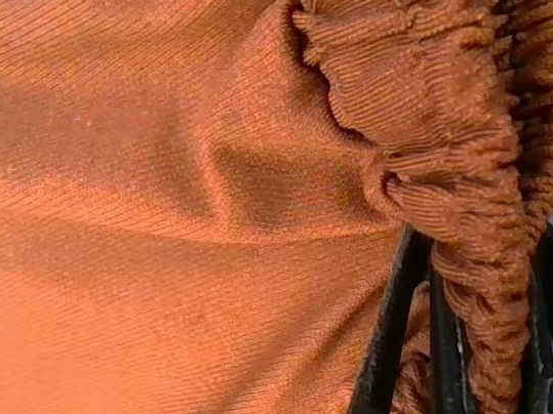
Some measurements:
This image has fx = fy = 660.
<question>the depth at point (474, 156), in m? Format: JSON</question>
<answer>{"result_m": 0.094}</answer>
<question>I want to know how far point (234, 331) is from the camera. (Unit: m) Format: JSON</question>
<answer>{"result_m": 0.157}</answer>
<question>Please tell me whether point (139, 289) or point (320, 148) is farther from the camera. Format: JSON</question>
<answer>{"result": "point (139, 289)"}</answer>
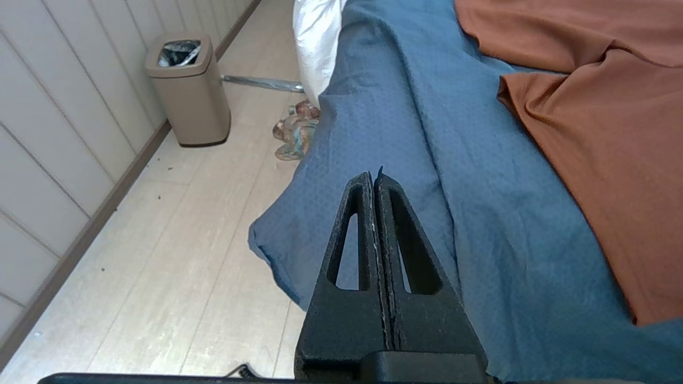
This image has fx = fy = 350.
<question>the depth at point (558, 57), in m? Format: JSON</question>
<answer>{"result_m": 0.414}</answer>
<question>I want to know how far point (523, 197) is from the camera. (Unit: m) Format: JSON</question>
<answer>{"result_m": 0.335}</answer>
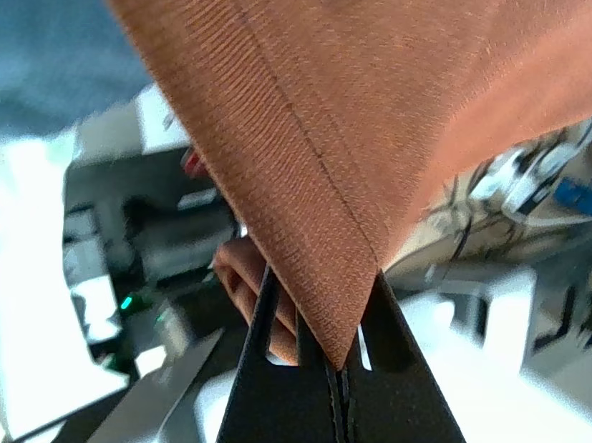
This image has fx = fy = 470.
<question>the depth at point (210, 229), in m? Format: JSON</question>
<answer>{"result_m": 0.579}</answer>
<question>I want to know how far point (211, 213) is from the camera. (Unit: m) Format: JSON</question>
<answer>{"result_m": 0.569}</answer>
